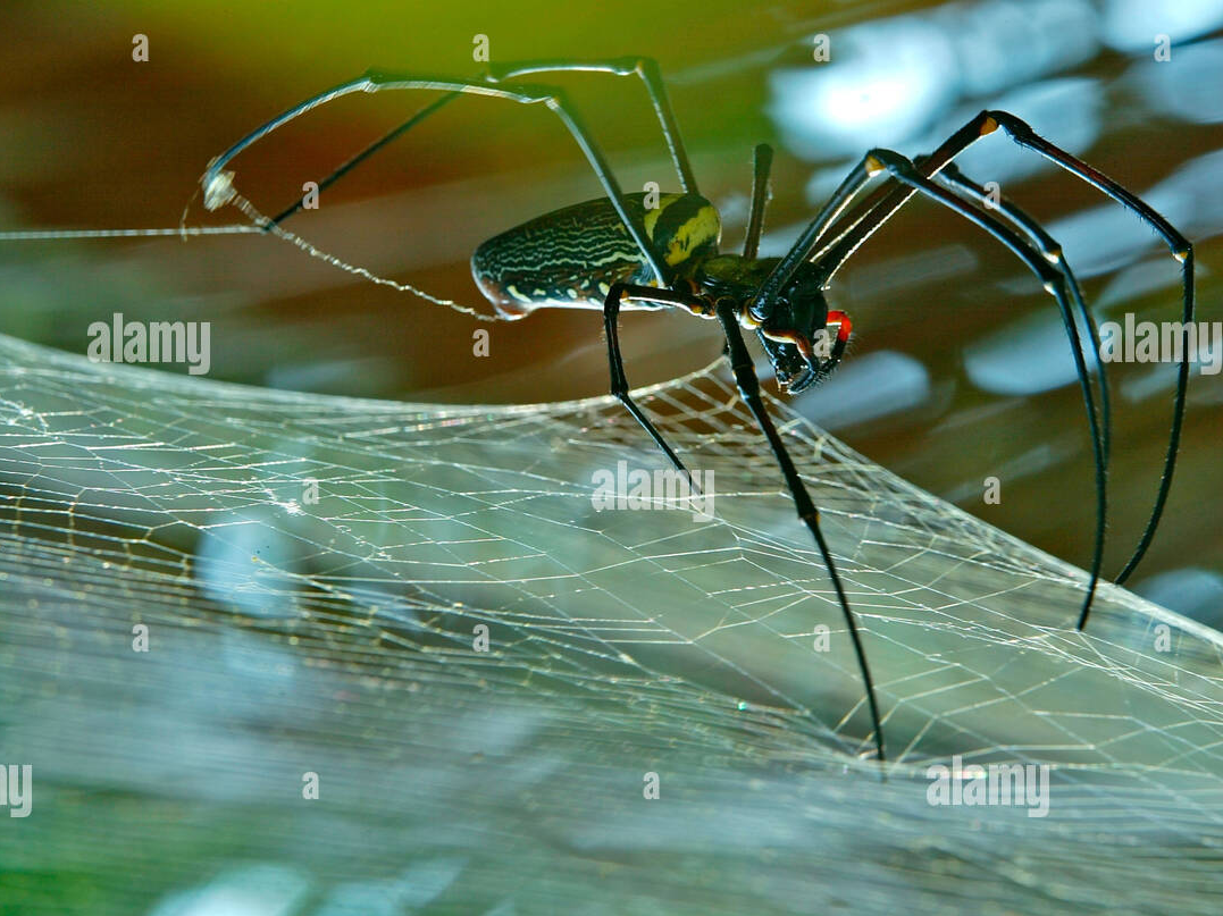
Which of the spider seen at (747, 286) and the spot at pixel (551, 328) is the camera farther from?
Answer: I'd go with the spot at pixel (551, 328).
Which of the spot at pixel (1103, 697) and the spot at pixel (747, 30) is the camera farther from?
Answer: I'd go with the spot at pixel (747, 30).
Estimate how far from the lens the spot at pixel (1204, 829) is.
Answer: Approximately 11.0cm.
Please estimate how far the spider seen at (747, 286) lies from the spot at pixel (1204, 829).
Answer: That's roughly 7.3cm.
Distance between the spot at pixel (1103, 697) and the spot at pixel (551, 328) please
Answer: ~9.3cm
